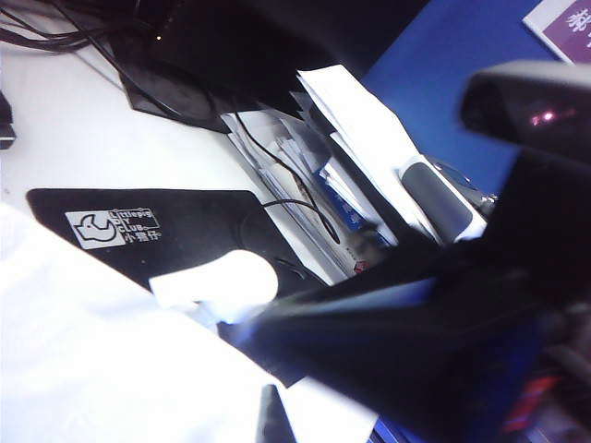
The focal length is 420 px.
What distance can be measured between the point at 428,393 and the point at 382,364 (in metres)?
0.02

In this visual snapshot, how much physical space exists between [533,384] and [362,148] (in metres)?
0.38

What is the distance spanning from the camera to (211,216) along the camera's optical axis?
41.1 centimetres

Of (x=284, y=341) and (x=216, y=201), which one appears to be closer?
(x=284, y=341)

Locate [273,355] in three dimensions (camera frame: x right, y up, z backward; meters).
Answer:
(-0.009, -0.040, -0.125)

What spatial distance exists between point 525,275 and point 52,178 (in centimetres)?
31.7

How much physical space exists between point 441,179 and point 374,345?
1.255 feet

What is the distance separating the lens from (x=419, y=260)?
0.15m

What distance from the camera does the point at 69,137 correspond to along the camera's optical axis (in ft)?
1.17

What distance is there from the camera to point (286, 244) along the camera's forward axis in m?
0.47

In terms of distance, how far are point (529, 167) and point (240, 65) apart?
1.516ft

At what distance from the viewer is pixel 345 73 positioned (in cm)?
60.6

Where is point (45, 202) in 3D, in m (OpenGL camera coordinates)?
(-0.180, 0.014, -0.295)

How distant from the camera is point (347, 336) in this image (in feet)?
0.41

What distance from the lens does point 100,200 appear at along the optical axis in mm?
329

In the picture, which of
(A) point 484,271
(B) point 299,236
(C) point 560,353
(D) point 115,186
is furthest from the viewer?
(B) point 299,236

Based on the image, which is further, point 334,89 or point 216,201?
point 334,89

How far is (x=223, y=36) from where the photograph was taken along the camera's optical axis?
0.49m

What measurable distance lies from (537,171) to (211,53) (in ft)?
1.48

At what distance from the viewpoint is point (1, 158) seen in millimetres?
295

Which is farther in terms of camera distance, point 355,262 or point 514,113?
point 355,262

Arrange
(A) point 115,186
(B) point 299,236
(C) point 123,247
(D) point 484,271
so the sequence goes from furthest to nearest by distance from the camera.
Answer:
(B) point 299,236 → (A) point 115,186 → (C) point 123,247 → (D) point 484,271

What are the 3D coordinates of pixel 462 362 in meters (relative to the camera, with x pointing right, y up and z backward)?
(0.053, -0.047, -0.140)
